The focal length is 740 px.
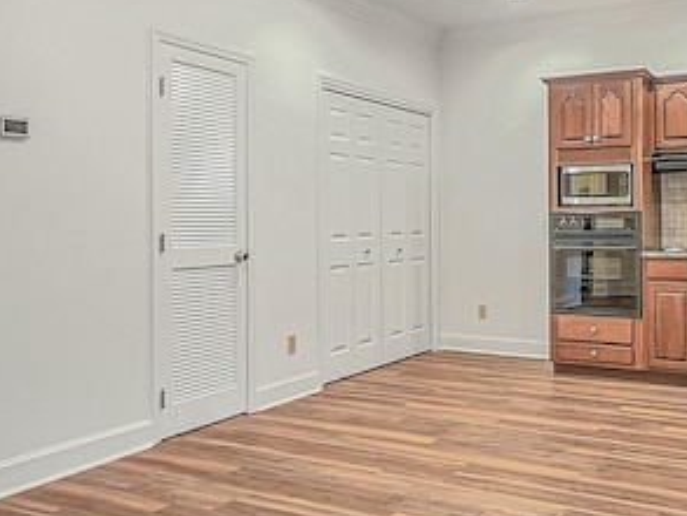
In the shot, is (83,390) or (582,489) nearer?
(582,489)

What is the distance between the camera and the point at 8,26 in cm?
347

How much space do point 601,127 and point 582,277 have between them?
44.2 inches

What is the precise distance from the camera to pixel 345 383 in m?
5.40

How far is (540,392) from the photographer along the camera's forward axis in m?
4.88

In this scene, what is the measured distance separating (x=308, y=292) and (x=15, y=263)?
203 cm

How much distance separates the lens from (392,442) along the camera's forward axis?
12.9 ft

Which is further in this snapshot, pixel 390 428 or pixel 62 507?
pixel 390 428

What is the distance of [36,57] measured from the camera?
3.59 m

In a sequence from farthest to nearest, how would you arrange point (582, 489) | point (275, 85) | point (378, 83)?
point (378, 83), point (275, 85), point (582, 489)

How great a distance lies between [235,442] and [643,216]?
313 cm

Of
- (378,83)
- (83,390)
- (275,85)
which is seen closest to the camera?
(83,390)

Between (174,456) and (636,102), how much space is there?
3.75m

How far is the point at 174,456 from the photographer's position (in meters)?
3.96

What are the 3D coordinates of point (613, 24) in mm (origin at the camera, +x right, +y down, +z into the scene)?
(2144, -1861, 5580)

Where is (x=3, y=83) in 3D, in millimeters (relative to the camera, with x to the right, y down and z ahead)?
(-1410, -753, 3466)

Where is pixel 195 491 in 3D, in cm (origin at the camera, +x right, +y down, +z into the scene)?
(-60, 99, 342)

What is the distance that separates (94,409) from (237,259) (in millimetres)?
1170

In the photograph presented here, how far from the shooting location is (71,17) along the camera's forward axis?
3724 millimetres

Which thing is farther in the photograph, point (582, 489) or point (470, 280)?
point (470, 280)

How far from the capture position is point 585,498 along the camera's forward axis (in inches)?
117

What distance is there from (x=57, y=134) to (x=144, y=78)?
59 cm

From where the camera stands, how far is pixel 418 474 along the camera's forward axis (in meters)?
3.40
